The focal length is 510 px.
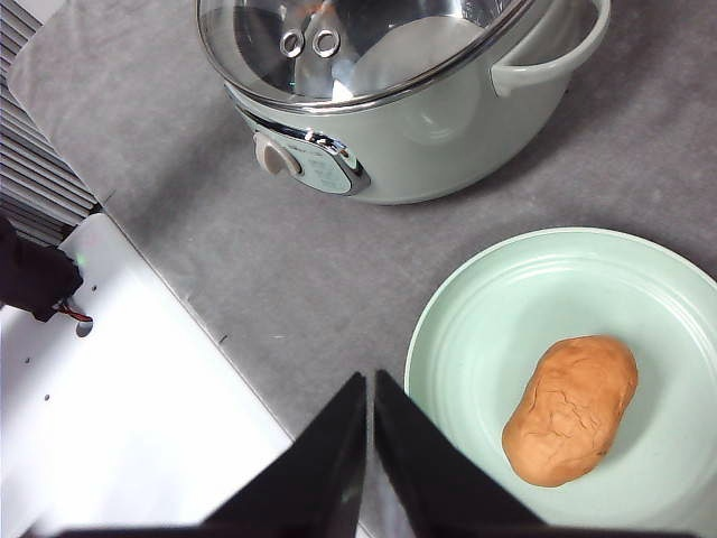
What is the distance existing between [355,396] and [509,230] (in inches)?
11.14

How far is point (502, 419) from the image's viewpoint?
322 millimetres

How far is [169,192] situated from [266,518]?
478 millimetres

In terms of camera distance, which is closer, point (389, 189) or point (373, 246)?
point (389, 189)

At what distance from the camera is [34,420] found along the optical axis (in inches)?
17.95

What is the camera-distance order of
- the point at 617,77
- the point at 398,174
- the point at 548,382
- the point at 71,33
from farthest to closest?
the point at 71,33 > the point at 617,77 > the point at 398,174 > the point at 548,382

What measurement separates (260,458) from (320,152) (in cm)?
22.5

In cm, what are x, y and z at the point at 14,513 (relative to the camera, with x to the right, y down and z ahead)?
(-30.2, 21.0, 42.9)

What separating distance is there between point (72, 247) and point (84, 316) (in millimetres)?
86

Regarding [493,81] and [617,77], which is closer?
[493,81]

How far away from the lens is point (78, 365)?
46.0cm

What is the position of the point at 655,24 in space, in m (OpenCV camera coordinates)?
(0.216, -0.183, 0.381)

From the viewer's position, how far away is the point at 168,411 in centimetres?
41.3

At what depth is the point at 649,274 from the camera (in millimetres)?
312

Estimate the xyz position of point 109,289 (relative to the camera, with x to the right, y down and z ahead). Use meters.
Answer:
(-0.244, 0.021, 0.480)

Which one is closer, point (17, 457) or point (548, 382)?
point (548, 382)

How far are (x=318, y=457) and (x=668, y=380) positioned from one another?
0.284 metres

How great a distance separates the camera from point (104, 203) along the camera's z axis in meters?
0.522

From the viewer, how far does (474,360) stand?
0.340 m

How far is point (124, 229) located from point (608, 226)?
1.414 feet

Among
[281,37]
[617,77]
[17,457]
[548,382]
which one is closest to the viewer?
[548,382]

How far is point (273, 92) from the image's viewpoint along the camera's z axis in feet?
1.024

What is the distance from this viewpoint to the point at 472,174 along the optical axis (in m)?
0.346
